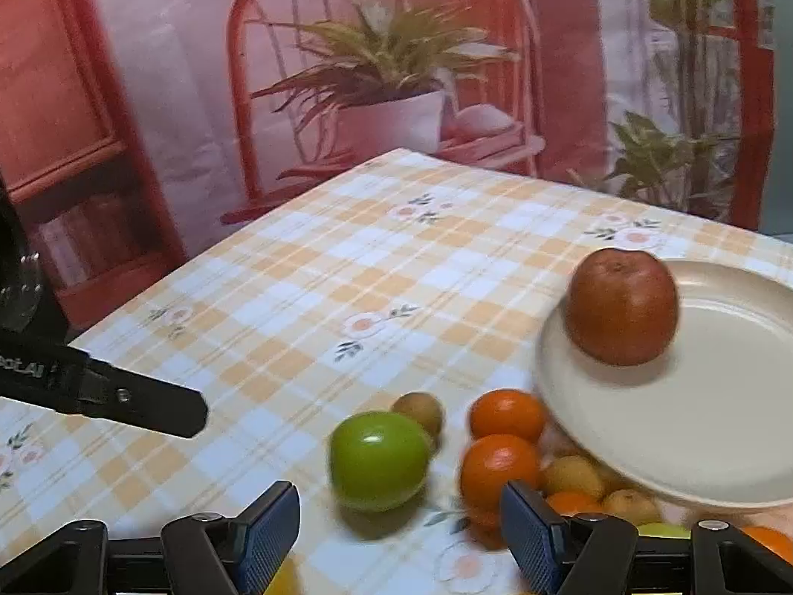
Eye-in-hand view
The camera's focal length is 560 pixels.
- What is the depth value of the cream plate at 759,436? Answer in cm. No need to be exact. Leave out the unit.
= 24
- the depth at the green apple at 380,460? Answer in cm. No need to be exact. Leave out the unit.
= 23
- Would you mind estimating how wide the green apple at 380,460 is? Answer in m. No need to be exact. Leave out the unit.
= 0.04
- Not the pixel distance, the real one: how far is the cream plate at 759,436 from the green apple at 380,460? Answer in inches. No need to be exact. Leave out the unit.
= 8
